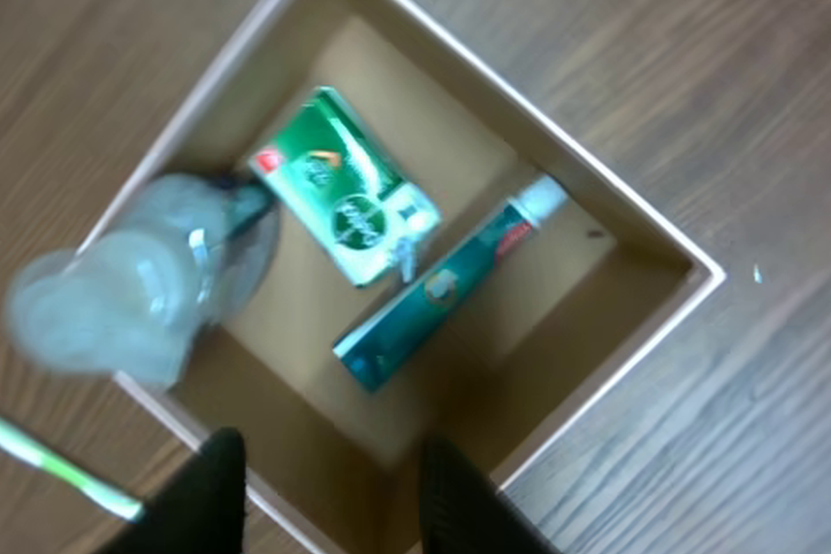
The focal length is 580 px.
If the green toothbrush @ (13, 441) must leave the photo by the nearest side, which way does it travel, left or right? left
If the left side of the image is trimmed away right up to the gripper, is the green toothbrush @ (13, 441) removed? yes
